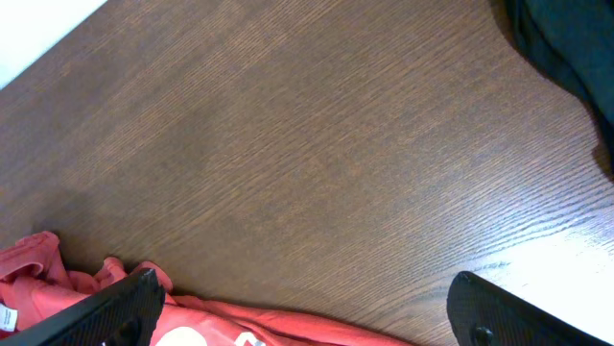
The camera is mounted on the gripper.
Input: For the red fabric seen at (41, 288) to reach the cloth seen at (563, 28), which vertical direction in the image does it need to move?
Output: up
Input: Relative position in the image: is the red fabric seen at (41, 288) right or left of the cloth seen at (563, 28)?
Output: left
